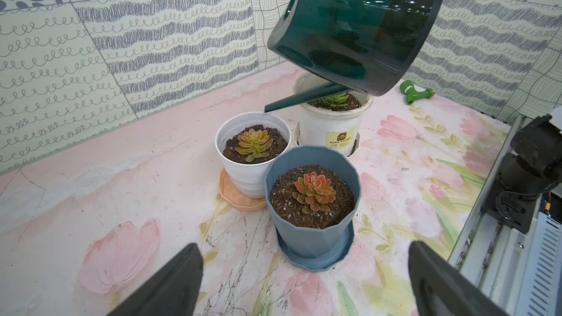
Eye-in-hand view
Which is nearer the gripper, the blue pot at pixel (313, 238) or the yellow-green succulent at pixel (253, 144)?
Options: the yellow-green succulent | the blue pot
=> the blue pot
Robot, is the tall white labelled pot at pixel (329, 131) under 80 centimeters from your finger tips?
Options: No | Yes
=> Yes
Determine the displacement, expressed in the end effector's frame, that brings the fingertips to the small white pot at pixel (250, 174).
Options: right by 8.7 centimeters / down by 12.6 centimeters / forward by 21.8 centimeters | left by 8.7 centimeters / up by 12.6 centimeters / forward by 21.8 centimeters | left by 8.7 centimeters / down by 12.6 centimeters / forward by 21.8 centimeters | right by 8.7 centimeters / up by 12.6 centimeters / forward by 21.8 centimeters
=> left by 8.7 centimeters / down by 12.6 centimeters / forward by 21.8 centimeters
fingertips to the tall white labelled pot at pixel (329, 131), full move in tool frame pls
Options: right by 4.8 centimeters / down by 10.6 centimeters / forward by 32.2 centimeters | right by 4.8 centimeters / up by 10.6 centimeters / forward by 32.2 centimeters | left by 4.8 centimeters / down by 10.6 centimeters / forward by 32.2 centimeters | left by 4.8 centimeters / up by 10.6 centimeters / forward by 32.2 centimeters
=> right by 4.8 centimeters / down by 10.6 centimeters / forward by 32.2 centimeters
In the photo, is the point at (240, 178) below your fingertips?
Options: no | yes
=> no
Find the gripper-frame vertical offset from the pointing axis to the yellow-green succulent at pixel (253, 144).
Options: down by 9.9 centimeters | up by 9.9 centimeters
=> down by 9.9 centimeters
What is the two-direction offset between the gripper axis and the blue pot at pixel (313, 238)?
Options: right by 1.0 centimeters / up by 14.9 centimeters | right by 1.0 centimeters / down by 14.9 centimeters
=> right by 1.0 centimeters / down by 14.9 centimeters
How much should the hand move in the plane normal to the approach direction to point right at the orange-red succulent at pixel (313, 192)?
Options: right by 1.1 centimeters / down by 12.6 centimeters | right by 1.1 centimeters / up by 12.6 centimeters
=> right by 1.1 centimeters / down by 12.6 centimeters
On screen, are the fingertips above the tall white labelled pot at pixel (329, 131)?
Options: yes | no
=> no
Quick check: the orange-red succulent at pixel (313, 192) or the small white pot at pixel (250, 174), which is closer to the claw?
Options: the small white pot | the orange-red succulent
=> the orange-red succulent
